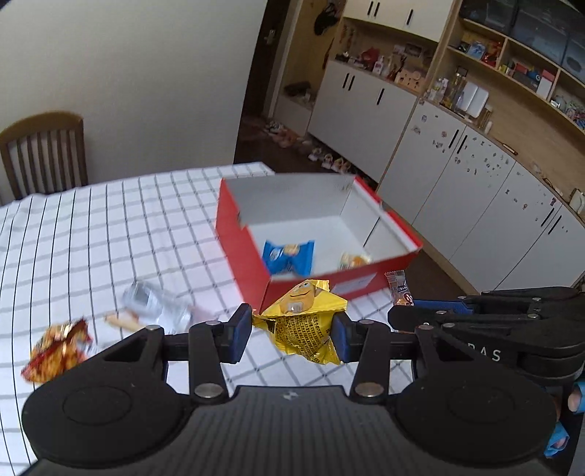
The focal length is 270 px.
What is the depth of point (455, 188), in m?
1.587
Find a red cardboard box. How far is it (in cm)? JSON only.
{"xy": [333, 210], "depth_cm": 58.6}
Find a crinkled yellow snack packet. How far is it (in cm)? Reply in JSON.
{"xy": [297, 321], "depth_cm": 14.2}
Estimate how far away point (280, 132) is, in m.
2.723
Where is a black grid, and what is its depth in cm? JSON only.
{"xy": [72, 250], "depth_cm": 36.0}
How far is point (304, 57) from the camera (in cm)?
258.4
